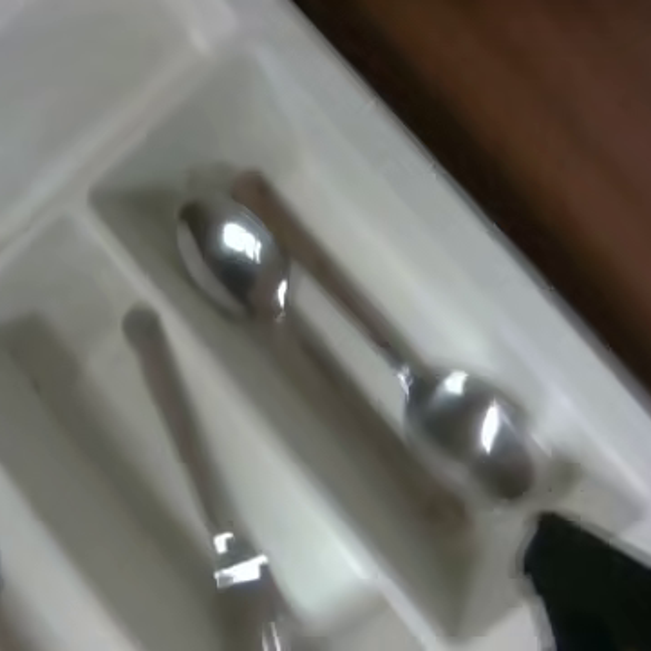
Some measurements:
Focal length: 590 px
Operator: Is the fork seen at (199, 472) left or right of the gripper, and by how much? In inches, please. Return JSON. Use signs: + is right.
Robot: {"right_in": -1.2}
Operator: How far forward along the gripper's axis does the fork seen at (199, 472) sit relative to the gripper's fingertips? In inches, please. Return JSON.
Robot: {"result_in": 6.3}
